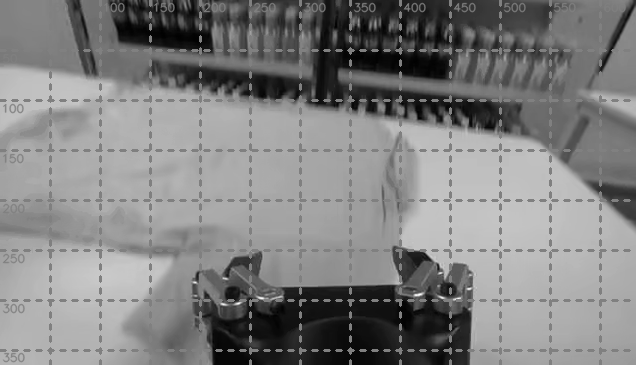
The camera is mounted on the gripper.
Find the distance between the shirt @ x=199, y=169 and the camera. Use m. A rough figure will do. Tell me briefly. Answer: The camera is 0.4 metres from the shirt @ x=199, y=169.
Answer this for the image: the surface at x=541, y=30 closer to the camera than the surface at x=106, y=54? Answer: yes
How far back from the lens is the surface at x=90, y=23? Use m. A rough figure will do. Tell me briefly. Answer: 1.4 metres from the camera.
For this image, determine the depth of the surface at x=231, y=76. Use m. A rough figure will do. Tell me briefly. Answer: Depth: 1.4 metres.
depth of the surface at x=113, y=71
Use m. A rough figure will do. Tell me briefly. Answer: I'd estimate 1.5 metres.
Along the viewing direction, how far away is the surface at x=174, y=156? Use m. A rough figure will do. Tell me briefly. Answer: Its depth is about 0.4 metres.
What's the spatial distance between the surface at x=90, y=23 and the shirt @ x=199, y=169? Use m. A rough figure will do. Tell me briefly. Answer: Roughly 1.5 metres in a straight line.
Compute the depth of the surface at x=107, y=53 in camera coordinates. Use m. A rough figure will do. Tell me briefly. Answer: Close to 1.5 metres.
